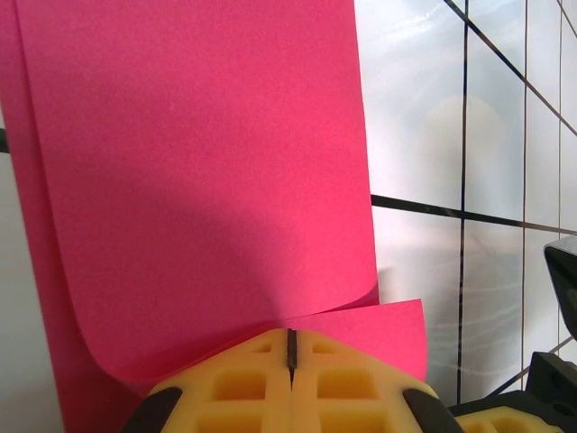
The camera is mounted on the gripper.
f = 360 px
What's the camera depth reading for the paper at column 199, row 170?
[A] 8.2 cm
[B] 5.2 cm

[A] 8.2 cm

Estimate the real-world distance between the paper at column 199, row 170 and pixel column 464, row 194.
[A] 24.0 cm
[B] 14.6 cm

[B] 14.6 cm

the depth at pixel column 128, row 212?
[A] 15.9 cm
[B] 7.2 cm
[C] 10.7 cm
[D] 4.9 cm

[B] 7.2 cm

Find the distance between pixel column 517, row 168 and the camera.
[A] 12.2 cm
[B] 23.4 cm

[B] 23.4 cm

